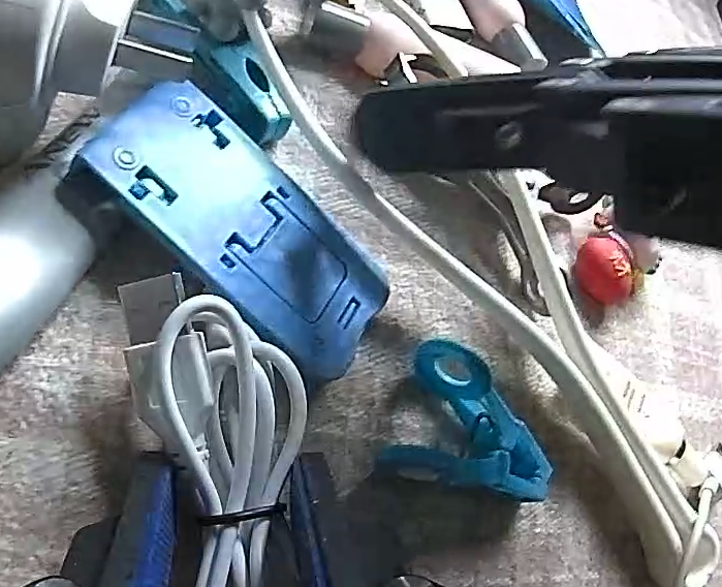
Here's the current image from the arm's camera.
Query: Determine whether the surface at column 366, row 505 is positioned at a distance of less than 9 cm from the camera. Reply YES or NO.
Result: NO
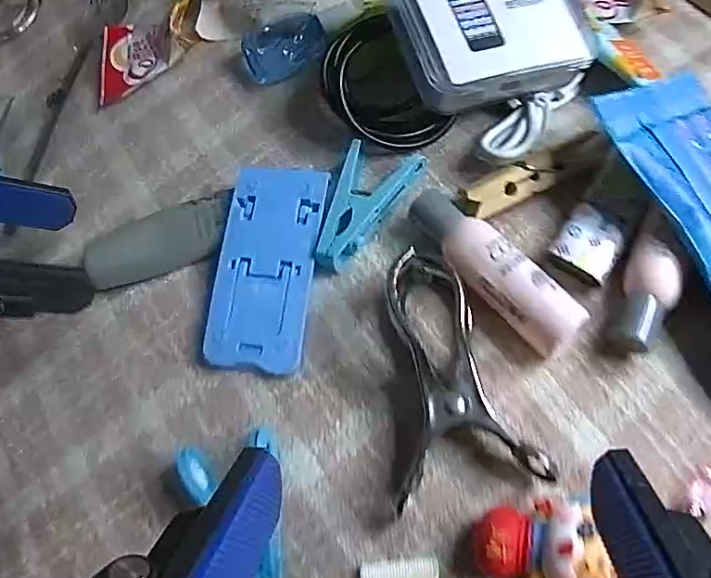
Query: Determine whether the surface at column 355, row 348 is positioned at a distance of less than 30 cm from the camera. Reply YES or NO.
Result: YES
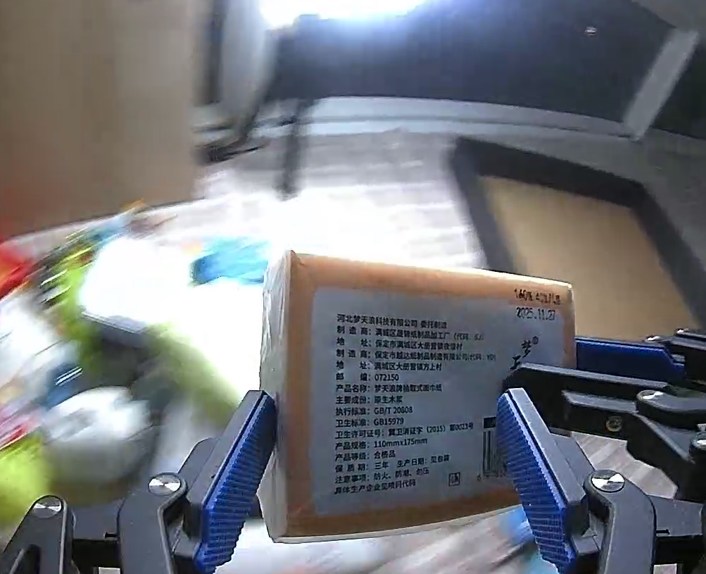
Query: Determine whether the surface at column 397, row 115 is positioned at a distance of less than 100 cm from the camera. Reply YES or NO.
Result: YES
